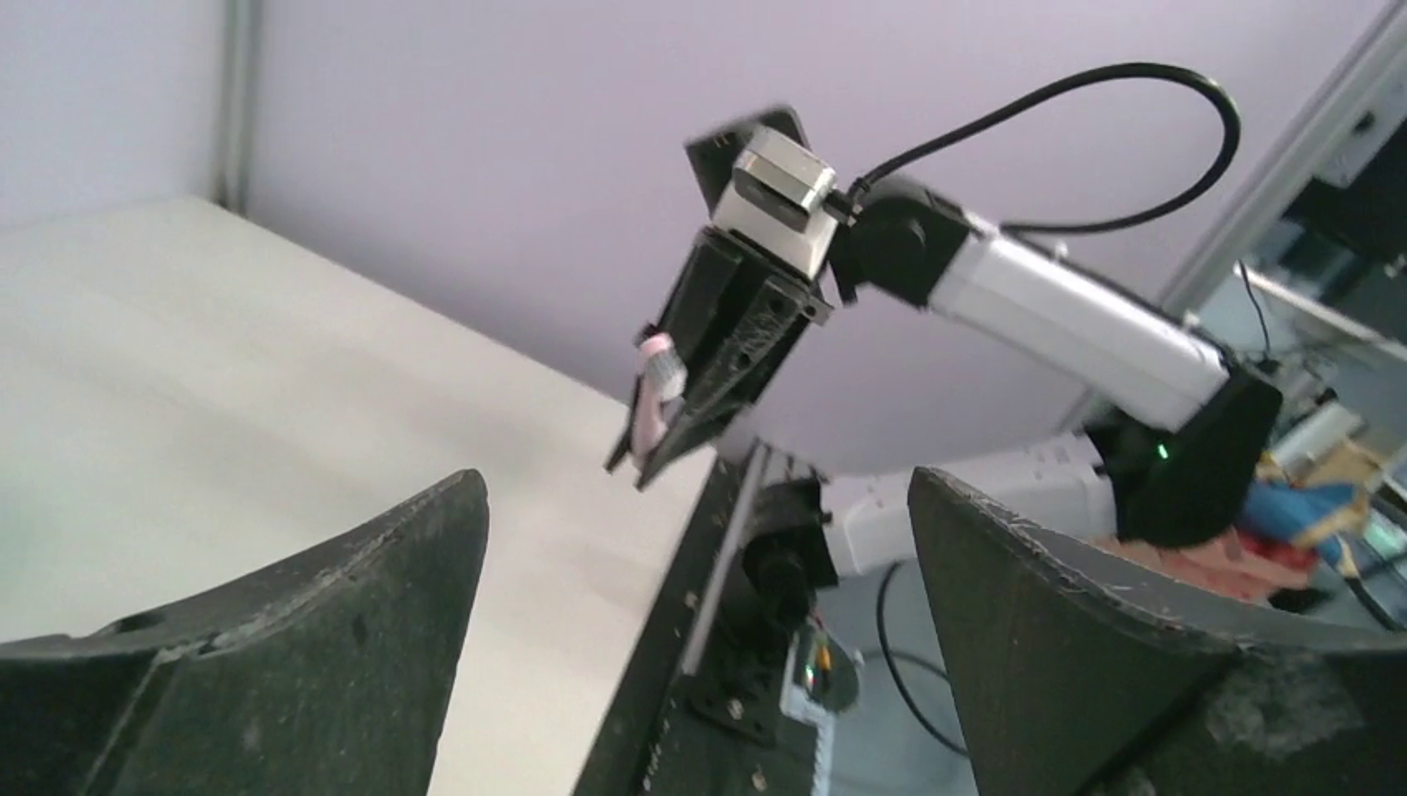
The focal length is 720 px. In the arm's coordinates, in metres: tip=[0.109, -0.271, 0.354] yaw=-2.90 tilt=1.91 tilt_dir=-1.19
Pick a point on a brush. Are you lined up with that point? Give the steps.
Brush: pixel (659, 377)
Going straight down, the gripper lands: below the image
Offset right in the image ≈ 0.008 m
Offset up in the image ≈ 0.188 m
Image right, in the arm's axes = (cos(yaw), sin(yaw)) = (cos(-2.90), sin(-2.90)) = (-0.971, -0.239)
Image up, in the arm's axes = (-sin(yaw), cos(yaw)) = (0.239, -0.971)
Move = offset right × image right + offset up × image up = 0.008 × (-0.971, -0.239) + 0.188 × (0.239, -0.971) = (0.037, -0.184) m
Goal = tip + move = (0.109, -0.271) + (0.037, -0.184) = (0.146, -0.455) m
Distance to move = √(0.037² + (-0.184)²) = 0.188 m
Lined up (within 0.02 m)? 0.188 ≥ 0.02, so no
